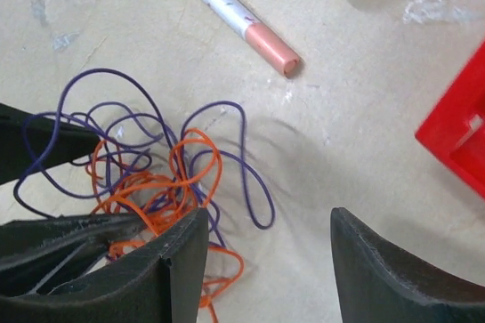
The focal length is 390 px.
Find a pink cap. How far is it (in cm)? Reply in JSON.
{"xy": [261, 37], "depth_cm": 19.8}
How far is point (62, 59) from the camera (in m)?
0.273
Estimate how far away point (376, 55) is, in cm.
18.5
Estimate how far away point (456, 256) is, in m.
0.172
